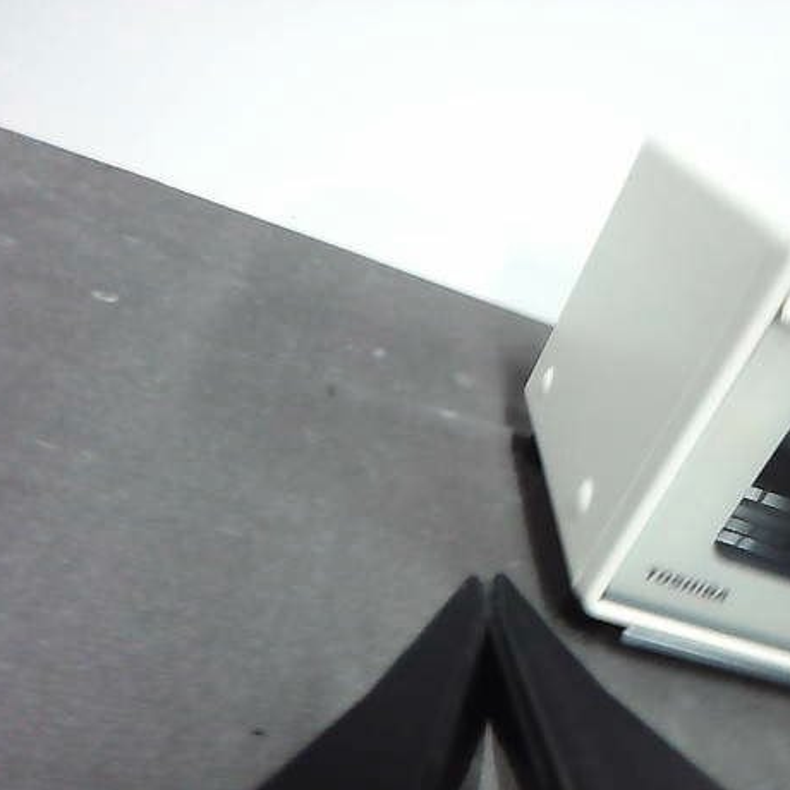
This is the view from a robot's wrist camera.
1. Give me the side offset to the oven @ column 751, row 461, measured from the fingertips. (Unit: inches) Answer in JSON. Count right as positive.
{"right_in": 4.1}
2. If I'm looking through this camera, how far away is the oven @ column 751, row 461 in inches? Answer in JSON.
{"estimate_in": 12.4}
